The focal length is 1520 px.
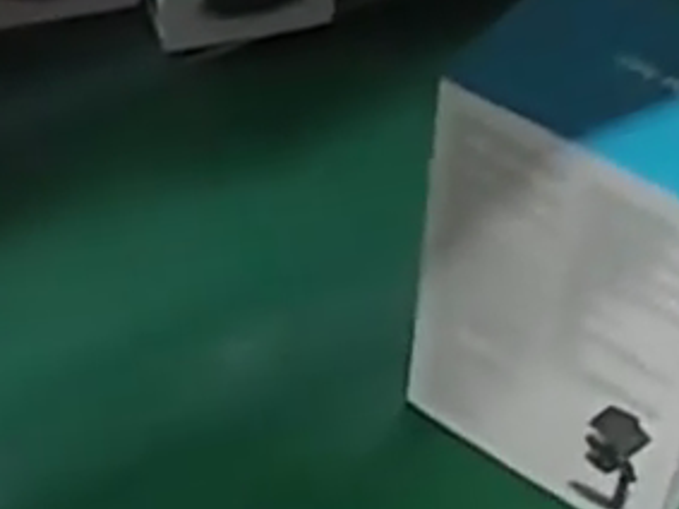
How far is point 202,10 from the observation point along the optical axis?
3.127 feet

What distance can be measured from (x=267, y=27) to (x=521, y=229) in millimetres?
361

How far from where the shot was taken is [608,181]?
611 millimetres

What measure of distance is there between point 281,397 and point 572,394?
0.625 ft

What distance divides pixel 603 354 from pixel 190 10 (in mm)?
397

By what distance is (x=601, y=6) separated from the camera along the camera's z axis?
677 mm

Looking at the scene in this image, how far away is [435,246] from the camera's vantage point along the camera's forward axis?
0.713 metres

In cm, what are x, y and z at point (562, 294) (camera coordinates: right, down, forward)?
(9.9, 1.8, 67.1)

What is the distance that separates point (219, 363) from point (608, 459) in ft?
0.747

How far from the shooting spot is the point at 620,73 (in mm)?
642

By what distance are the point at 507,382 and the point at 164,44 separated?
0.359 meters

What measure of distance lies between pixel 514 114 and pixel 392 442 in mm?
272

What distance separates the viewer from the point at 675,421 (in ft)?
2.216

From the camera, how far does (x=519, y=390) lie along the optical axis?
0.730m

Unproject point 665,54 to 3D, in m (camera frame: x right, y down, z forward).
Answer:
(0.141, -0.087, 0.652)

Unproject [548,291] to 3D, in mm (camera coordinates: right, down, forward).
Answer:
(93, 17, 677)

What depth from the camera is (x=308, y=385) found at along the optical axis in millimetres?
839

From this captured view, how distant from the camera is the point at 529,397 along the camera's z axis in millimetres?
729
